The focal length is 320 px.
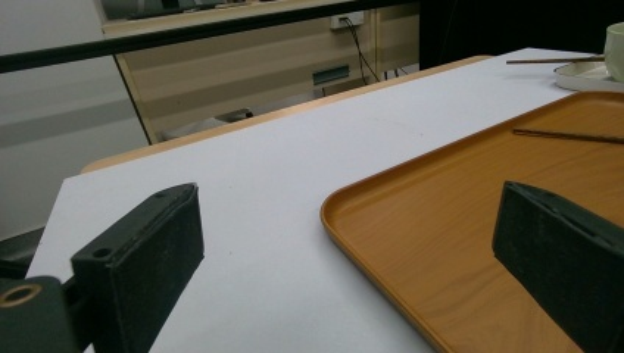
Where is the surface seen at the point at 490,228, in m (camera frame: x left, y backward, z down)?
(-0.116, -0.207, 0.034)

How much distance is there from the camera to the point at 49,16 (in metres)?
1.023

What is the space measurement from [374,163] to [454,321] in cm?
17.1

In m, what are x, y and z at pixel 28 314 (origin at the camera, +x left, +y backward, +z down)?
(0.046, -0.052, 0.022)

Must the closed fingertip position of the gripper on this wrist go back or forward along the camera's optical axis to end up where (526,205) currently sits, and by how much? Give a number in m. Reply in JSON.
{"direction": "back", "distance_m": 0.031}

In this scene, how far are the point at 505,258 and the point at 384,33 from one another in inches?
66.66

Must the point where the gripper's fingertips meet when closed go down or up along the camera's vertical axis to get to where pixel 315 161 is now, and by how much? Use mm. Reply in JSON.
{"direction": "up", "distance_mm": 23}

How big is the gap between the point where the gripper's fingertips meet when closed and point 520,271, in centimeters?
5.7

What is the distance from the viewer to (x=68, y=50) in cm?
82.7

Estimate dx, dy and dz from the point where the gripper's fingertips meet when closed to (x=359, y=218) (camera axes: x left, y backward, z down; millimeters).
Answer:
(-25, -120, 23)

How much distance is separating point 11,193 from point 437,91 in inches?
57.16

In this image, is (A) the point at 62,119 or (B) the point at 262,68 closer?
(A) the point at 62,119

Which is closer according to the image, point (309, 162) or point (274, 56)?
point (309, 162)

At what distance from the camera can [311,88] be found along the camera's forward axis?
61.20 inches

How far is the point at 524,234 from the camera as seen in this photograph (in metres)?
0.083

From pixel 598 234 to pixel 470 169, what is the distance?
21.9 cm

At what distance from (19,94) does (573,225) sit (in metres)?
1.450

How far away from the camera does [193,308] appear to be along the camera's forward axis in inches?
7.25

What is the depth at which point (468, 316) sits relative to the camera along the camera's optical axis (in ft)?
0.516

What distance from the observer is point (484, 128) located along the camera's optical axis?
1.023 ft

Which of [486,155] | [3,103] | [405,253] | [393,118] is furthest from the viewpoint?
[3,103]

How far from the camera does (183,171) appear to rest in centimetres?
33.8

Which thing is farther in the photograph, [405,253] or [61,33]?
[61,33]

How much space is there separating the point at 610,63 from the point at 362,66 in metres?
1.300

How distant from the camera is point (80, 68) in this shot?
109.8 centimetres

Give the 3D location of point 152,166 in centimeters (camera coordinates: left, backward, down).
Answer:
(18.0, -35.6, -1.1)

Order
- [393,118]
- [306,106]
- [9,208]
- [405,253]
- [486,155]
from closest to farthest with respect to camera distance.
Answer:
[405,253] → [486,155] → [393,118] → [306,106] → [9,208]
